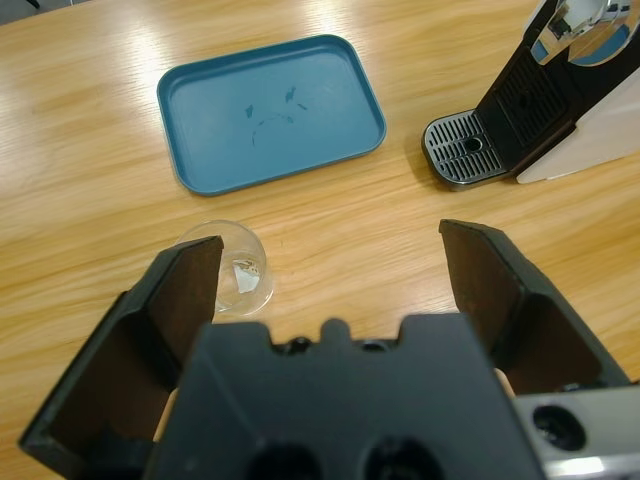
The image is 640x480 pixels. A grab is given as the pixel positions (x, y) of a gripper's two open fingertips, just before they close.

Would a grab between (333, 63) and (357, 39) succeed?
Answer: Yes

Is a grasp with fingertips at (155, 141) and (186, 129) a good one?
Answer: Yes

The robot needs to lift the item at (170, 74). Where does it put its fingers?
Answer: [[290, 161], [297, 183]]

